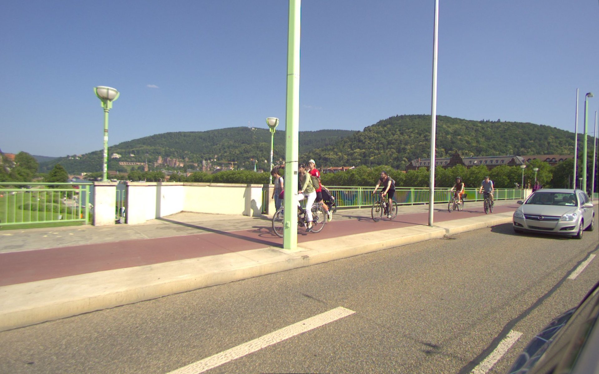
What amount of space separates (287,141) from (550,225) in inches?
342

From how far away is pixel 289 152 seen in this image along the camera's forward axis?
245 inches

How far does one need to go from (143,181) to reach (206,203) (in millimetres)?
2831

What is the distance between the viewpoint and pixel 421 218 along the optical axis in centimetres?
1159

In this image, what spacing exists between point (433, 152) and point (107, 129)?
965 cm

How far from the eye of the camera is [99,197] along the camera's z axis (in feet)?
25.9

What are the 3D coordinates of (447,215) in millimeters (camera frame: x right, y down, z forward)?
(6448, 1294, 13162)

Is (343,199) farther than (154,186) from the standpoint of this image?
Yes

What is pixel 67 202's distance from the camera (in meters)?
7.71

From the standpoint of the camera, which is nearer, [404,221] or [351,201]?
[404,221]

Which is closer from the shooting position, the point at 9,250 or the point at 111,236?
the point at 9,250

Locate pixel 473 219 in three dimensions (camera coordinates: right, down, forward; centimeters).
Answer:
(676, 133, 1175)

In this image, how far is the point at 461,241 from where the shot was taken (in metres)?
8.38

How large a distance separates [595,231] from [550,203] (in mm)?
2470

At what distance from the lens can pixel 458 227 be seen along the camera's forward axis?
10.0 meters

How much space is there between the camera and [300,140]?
6.23m

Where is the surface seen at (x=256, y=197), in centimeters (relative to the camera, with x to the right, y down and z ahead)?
(-137, 48, 1092)

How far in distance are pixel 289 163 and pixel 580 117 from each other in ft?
109

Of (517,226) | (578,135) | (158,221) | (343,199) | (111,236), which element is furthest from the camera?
(578,135)

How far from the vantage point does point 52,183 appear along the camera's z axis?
294 inches

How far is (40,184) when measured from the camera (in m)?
7.32

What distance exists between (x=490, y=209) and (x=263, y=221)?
43.5 ft

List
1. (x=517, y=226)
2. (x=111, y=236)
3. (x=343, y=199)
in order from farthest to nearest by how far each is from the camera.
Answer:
(x=343, y=199) > (x=517, y=226) > (x=111, y=236)
